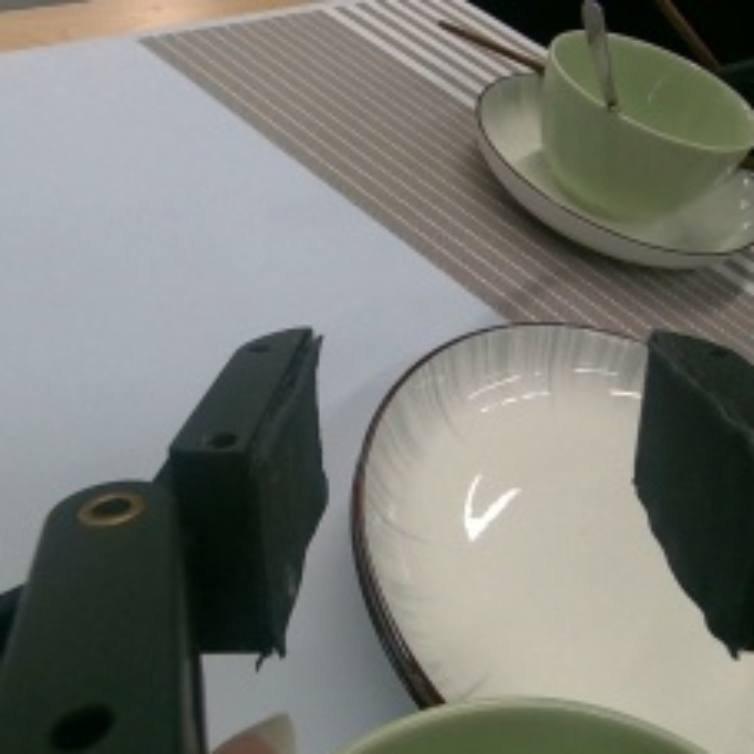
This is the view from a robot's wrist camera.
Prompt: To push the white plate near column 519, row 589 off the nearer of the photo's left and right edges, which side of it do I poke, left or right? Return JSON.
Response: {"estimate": "left"}

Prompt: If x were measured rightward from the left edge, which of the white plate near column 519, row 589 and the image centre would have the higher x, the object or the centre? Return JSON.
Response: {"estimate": "the object"}

